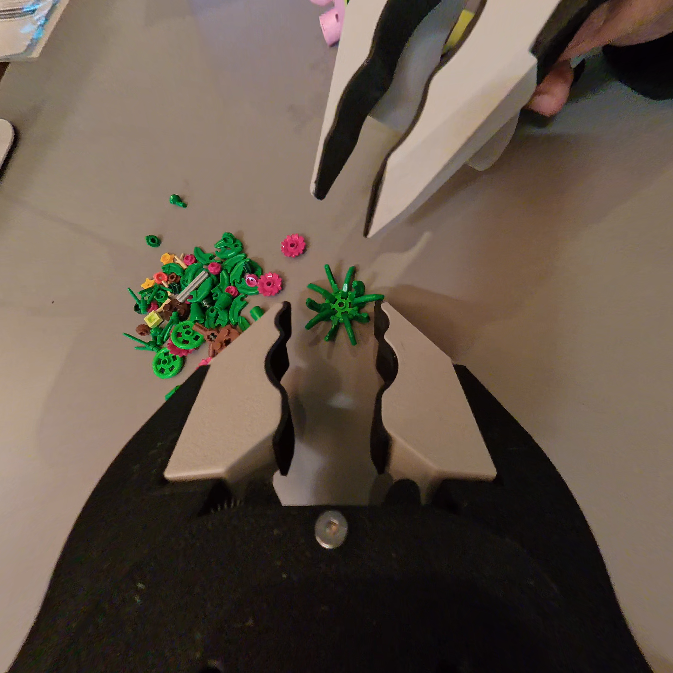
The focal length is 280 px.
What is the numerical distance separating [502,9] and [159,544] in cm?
14.8

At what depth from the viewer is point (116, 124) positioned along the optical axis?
0.230 m

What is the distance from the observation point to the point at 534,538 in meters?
0.052

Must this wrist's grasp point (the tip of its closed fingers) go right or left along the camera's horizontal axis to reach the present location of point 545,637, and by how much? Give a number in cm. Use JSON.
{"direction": "right", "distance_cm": 2.9}

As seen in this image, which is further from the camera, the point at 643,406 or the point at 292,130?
the point at 292,130

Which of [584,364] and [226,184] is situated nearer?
[584,364]

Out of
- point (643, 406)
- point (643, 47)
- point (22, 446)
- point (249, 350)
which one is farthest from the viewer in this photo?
point (22, 446)

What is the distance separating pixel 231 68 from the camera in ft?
0.724

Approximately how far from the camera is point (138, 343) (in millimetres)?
177

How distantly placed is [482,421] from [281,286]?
128mm

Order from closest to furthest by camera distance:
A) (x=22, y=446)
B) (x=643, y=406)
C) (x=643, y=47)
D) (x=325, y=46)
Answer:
1. (x=643, y=406)
2. (x=643, y=47)
3. (x=22, y=446)
4. (x=325, y=46)

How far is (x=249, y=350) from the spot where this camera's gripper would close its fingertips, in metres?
0.063

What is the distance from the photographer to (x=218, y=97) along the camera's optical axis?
0.216 metres

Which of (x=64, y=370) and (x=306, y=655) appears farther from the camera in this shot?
(x=64, y=370)

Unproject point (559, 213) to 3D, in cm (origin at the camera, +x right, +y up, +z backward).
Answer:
(11.8, 6.5, -14.9)

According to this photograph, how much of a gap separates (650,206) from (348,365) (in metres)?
0.171

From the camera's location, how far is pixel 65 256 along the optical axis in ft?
0.676

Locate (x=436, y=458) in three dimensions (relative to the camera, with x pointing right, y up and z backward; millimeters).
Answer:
(23, -29, -66)

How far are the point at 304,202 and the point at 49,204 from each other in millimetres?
210

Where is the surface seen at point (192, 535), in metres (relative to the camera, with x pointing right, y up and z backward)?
(-0.025, -0.035, -0.049)

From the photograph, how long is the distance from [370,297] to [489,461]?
0.095 m

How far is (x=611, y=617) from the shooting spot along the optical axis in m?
0.044

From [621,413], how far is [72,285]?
32.6cm

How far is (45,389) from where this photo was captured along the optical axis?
0.181m

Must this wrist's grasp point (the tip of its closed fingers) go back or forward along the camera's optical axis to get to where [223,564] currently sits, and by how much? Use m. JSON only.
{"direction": "back", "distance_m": 0.107}

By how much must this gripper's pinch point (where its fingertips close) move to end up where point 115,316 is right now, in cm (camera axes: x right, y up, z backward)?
(-14.5, -0.1, -3.3)

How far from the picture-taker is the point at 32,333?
0.194 metres
